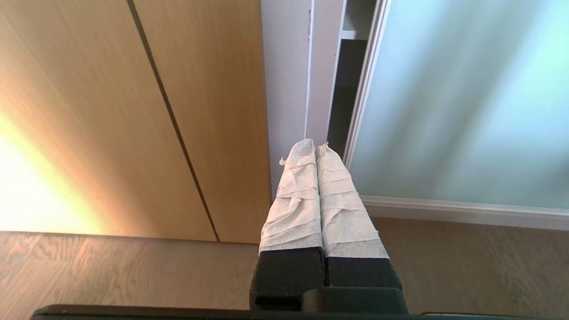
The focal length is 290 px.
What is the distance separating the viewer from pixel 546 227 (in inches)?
35.16

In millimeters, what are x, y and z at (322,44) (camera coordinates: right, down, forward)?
(66, -213, 522)

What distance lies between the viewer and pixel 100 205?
720 millimetres

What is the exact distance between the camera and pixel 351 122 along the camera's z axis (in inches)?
26.10

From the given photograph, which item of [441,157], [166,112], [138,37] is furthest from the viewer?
[441,157]

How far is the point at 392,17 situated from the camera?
0.498 metres

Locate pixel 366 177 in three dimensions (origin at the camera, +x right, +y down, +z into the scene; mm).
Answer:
(227, 38, 812)

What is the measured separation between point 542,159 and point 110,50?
3.085 ft

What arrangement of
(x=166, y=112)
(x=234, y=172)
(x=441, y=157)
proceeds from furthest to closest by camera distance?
(x=441, y=157)
(x=234, y=172)
(x=166, y=112)

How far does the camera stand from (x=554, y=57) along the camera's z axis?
52.6 centimetres

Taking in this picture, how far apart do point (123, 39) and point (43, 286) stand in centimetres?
77.0

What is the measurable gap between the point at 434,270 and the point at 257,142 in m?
0.644

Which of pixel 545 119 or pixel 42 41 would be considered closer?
pixel 42 41

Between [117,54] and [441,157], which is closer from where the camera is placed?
[117,54]

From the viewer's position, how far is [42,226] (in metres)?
0.845

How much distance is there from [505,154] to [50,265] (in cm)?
125.0

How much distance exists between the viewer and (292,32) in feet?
1.630

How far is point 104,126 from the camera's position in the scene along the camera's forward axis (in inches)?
20.15

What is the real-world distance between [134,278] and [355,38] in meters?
0.814

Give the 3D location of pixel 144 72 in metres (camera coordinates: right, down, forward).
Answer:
(-0.206, -0.133, 0.424)

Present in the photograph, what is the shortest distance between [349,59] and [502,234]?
760mm

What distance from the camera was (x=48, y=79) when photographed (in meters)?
0.443

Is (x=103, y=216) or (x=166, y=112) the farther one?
(x=103, y=216)
